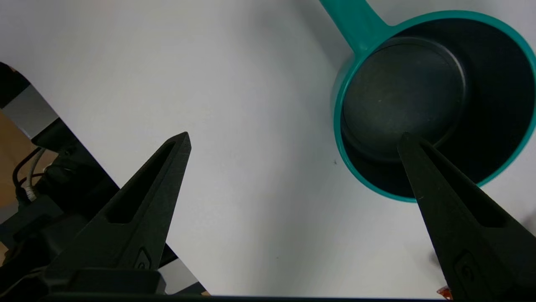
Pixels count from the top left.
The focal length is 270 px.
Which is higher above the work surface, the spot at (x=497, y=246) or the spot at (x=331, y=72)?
spot at (x=497, y=246)
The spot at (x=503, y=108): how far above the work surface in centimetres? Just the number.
4.2
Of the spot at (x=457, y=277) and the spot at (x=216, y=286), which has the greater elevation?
spot at (x=457, y=277)
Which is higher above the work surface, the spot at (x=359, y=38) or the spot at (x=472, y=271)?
spot at (x=472, y=271)
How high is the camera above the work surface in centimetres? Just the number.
22.9
